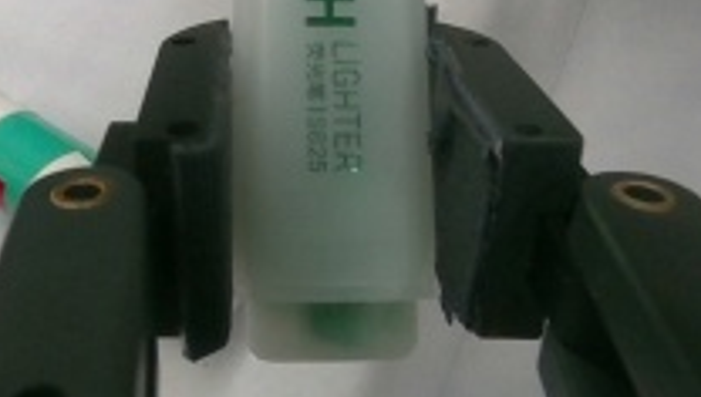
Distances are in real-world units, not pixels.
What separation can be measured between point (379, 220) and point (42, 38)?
0.558 feet

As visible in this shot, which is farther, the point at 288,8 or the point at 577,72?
the point at 577,72

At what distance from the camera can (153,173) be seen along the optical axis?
0.076 metres

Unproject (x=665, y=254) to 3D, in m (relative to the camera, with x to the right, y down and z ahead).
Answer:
(0.030, 0.005, 0.073)

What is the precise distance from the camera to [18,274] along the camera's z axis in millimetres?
62

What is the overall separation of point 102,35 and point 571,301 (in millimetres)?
178

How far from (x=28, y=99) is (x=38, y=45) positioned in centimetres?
2.1

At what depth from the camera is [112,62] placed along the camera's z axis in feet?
0.689

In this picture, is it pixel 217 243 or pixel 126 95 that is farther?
pixel 126 95

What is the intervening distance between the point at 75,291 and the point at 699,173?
0.156 metres

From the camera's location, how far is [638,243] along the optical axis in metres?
0.074

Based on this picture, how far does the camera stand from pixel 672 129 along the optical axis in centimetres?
18.3

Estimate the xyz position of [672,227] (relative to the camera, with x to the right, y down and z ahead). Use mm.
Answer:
(32, 3, 77)

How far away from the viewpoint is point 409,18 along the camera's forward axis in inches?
3.73

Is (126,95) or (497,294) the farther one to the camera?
(126,95)

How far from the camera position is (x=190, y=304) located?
0.082 metres

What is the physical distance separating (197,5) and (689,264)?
0.583 ft

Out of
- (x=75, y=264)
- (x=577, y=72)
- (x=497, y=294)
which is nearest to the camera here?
(x=75, y=264)

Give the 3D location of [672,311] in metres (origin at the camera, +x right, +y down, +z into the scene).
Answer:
(0.027, 0.009, 0.065)

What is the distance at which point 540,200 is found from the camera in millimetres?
83

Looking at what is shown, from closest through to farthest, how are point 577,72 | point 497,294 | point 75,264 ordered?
1. point 75,264
2. point 497,294
3. point 577,72

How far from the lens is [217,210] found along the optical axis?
3.09 inches
